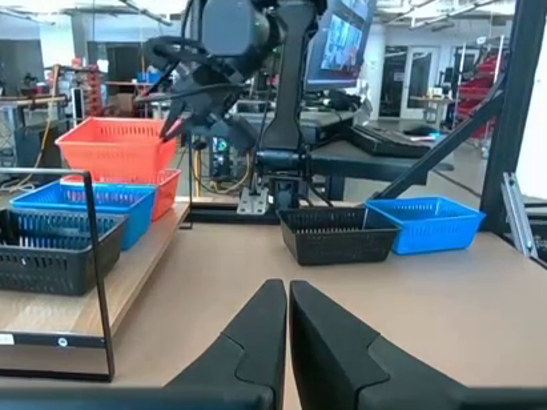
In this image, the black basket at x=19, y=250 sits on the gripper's left.
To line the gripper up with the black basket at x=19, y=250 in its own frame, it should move 0.23 m to the left and 0.11 m down.
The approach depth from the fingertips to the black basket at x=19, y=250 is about 0.27 m.
